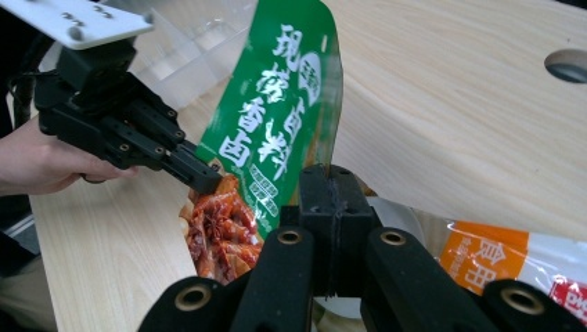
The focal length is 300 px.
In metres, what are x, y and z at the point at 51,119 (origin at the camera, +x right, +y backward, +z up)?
(-0.162, -0.201, 0.031)

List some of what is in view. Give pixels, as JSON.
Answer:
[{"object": "pouch", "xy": [280, 109]}]

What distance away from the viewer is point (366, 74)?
13.29 inches

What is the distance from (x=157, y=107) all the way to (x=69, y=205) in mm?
185

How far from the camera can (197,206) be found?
0.230m

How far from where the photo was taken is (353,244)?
0.076m

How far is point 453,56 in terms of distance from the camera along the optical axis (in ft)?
1.063

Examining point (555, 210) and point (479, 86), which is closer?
point (555, 210)

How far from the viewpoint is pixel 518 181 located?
9.39 inches

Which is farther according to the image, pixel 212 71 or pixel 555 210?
pixel 212 71

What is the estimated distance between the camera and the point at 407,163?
268mm

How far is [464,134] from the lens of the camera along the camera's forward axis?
0.888 ft

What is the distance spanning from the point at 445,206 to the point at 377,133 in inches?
3.61

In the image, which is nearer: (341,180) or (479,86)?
(341,180)

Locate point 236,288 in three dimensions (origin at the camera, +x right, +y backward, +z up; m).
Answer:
(-0.012, -0.062, -0.025)

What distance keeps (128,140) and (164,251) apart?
0.114 metres

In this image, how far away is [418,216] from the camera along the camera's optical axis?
9.53 inches

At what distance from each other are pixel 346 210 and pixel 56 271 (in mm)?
331
